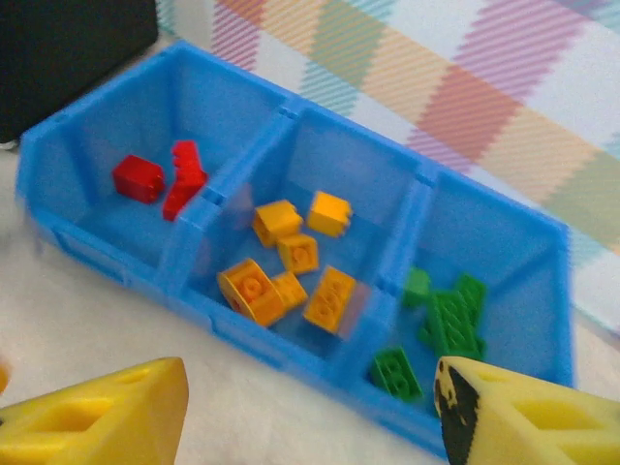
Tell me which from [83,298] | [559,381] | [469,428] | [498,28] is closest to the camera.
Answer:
[469,428]

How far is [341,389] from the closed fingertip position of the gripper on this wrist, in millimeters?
215

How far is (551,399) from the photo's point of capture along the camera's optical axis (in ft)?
0.226

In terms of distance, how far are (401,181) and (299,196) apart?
126 millimetres

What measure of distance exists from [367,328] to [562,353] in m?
0.157

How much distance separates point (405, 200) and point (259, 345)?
18.2 cm

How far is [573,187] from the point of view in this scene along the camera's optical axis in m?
0.417

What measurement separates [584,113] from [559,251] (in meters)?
0.140

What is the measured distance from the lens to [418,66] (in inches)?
17.39

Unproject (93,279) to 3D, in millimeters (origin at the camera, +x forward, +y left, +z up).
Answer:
(355, 199, -43)

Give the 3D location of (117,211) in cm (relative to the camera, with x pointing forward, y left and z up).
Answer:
(40.0, 19.8, 2.3)

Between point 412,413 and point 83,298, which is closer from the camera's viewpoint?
point 412,413

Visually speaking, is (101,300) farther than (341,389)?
Yes

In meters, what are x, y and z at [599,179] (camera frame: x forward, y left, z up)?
(0.399, -0.311, 0.057)

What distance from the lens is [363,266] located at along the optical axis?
394 mm

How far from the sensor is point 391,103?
487 millimetres

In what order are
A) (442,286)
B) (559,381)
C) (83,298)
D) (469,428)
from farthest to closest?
(442,286) > (83,298) > (559,381) > (469,428)

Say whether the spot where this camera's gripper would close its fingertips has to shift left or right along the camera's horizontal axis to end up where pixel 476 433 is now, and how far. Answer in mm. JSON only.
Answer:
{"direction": "right", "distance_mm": 31}

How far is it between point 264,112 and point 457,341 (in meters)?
0.307

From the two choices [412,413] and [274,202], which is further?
[274,202]

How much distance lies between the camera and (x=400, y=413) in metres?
0.290

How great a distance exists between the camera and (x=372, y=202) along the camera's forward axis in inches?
17.16

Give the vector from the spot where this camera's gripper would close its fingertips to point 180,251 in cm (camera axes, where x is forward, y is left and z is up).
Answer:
(19.6, 9.6, 2.2)

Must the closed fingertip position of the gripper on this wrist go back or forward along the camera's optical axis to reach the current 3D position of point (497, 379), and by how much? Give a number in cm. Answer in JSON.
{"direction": "back", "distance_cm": 1.7}

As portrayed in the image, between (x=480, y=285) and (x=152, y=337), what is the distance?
1.124 ft

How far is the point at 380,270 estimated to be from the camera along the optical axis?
295 mm

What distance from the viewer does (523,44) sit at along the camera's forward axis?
37.0 centimetres
